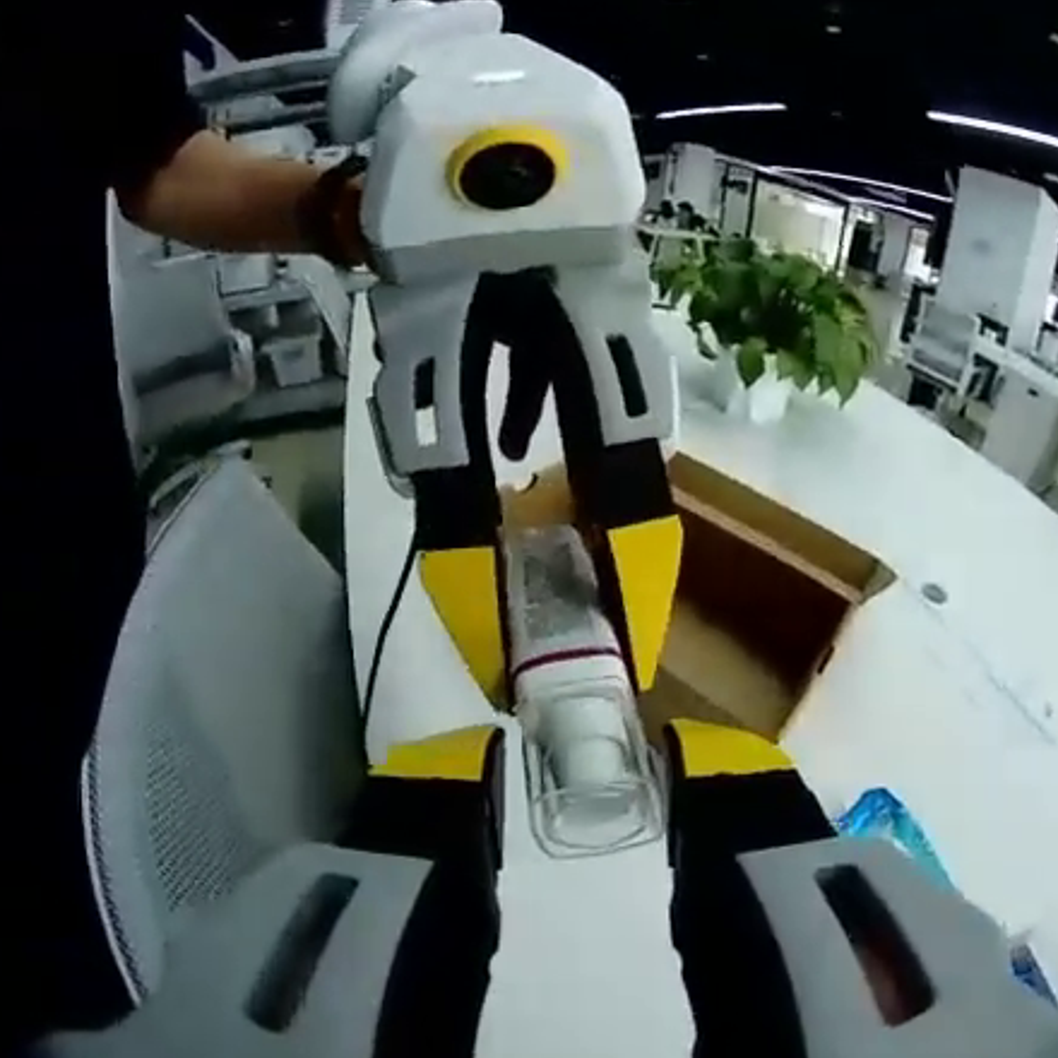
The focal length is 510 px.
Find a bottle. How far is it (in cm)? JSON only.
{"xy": [592, 792], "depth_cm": 8.3}
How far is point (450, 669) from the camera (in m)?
0.377
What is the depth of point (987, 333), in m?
2.933
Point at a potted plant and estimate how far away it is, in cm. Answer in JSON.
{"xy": [780, 323], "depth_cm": 67.3}
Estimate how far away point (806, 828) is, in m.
0.062
